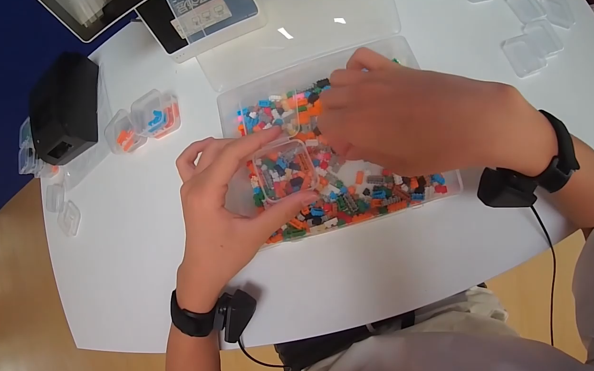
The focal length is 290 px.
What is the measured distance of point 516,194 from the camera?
0.20 meters

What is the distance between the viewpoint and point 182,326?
0.887ft

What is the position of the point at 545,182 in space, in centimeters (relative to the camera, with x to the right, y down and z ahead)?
(20.3, -0.2, 17.3)

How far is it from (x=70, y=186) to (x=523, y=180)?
26.86 inches

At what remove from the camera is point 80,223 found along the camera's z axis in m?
0.43

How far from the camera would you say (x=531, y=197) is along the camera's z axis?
8.29 inches

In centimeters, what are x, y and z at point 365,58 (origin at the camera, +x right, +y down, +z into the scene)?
(5.8, -10.7, 22.6)

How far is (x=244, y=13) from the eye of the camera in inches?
13.22

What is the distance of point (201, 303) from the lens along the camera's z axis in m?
0.27

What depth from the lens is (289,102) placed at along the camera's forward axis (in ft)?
1.11

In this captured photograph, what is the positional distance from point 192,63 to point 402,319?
48.5 cm

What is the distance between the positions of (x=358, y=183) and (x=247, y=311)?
0.19 meters

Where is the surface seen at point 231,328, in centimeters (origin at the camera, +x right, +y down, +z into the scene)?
(-7.5, 16.3, 29.9)

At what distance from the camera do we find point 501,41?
0.28m

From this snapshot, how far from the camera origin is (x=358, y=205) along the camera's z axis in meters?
0.31

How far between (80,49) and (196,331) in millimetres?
583

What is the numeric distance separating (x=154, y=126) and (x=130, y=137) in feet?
0.15
